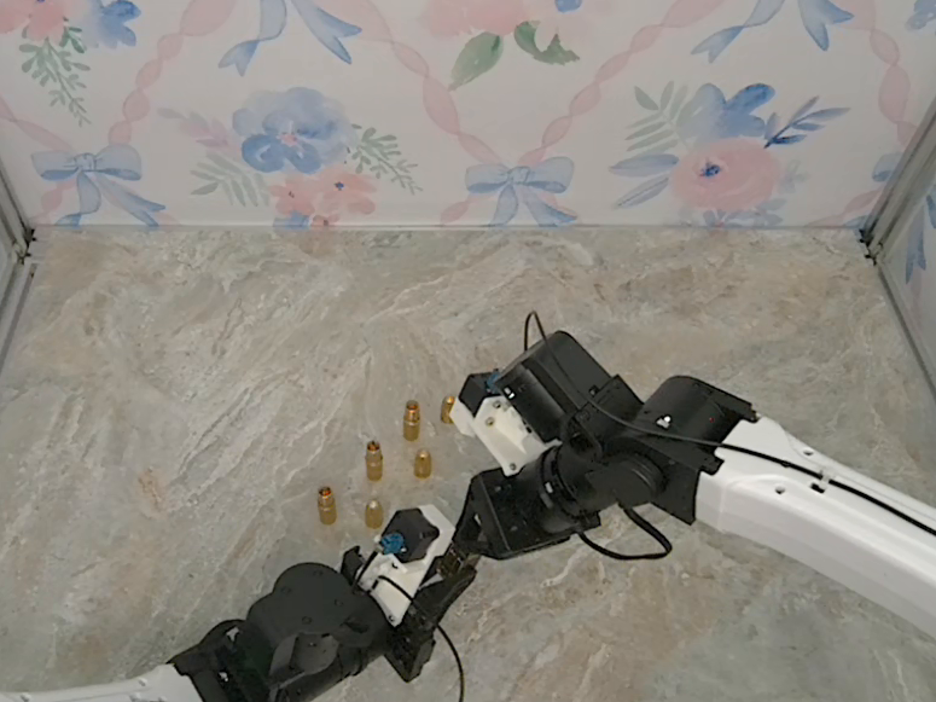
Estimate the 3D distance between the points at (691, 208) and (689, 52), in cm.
25.3
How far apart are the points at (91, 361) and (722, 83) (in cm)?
83.9
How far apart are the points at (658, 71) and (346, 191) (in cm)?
42.6
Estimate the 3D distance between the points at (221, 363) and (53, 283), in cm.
27.2
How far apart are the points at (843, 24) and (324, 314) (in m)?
0.696
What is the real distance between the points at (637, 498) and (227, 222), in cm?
82.4
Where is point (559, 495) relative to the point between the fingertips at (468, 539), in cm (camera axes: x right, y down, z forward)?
5.7, -6.1, -12.1
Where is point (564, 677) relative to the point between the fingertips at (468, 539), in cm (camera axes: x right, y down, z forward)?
10.0, 15.3, 8.7
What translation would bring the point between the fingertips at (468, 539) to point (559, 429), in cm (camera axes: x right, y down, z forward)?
4.8, -11.5, -17.2
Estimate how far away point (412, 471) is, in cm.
100.1
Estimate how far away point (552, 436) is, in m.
0.637
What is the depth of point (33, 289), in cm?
119.3
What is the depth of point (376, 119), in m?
1.137
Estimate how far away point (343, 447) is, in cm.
102.7
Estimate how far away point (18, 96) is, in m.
1.099
